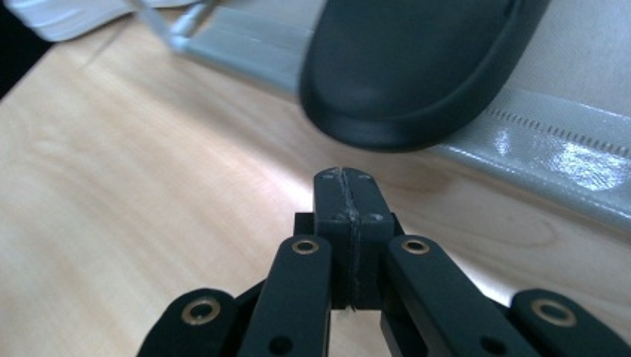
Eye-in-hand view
1. how far away is the spot at (130,15) from the camera in this shot
about 29.0 centimeters
2. Which is further into the scene, the spot at (354,110) or the spot at (389,287)?
the spot at (354,110)
3. How much is the distance from the spot at (130,15) to the spot at (423,20)?
about 27.4 centimeters
